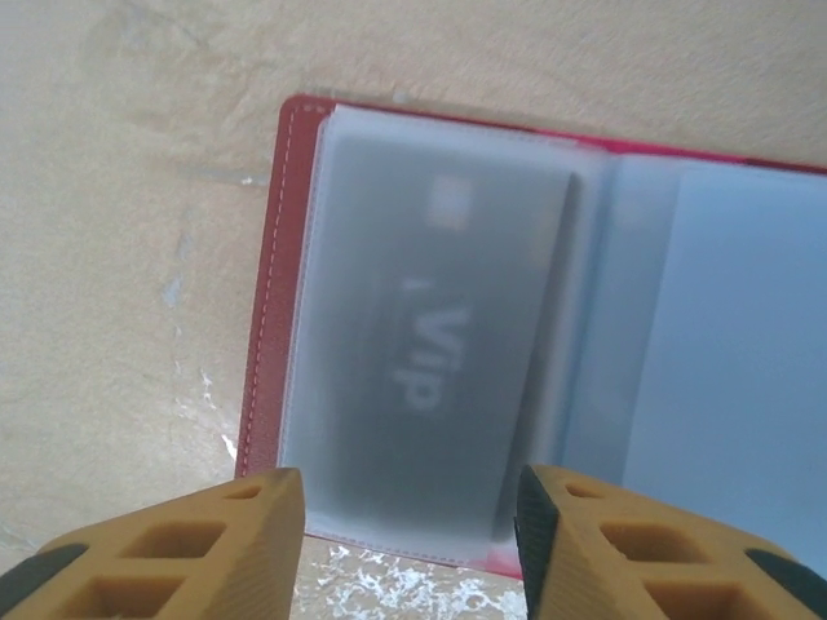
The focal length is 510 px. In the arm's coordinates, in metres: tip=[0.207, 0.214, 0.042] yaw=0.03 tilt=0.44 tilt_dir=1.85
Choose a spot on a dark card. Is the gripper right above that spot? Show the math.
Dark card: at (434, 349)
Where the gripper would land: (427, 448)
Error right in the image ≈ 0.002 m
Error up in the image ≈ 0.023 m
Image right, in the arm's axes = (cos(yaw), sin(yaw)) = (cos(0.03), sin(0.03)) = (1.000, 0.030)
Image up, in the arm's axes = (-sin(yaw), cos(yaw)) = (-0.030, 1.000)
Move = error right * image right + error up * image up = 0.002 * (1.000, 0.030) + 0.023 * (-0.030, 1.000) = (0.001, 0.023) m
New position = tip + move = (0.207, 0.214) + (0.001, 0.023) = (0.208, 0.237) m
Distance to move = sqrt(0.001^2 + 0.023^2) = 0.023 m
Lined up (within 0.02 m)? 0.023 >= 0.02, so no
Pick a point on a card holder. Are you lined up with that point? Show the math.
Card holder: at (622, 363)
Where the gripper would land: (427, 448)
Error right in the image ≈ 0.045 m
Error up in the image ≈ 0.020 m
Image right, in the arm's axes = (cos(yaw), sin(yaw)) = (cos(0.03), sin(0.03)) = (1.000, 0.030)
Image up, in the arm's axes = (-sin(yaw), cos(yaw)) = (-0.030, 1.000)
Move = error right * image right + error up * image up = 0.045 * (1.000, 0.030) + 0.020 * (-0.030, 1.000) = (0.044, 0.021) m
New position = tip + move = (0.207, 0.214) + (0.044, 0.021) = (0.251, 0.235) m
Distance to move = sqrt(0.044^2 + 0.021^2) = 0.049 m
Lined up (within 0.02 m)? 0.049 >= 0.02, so no
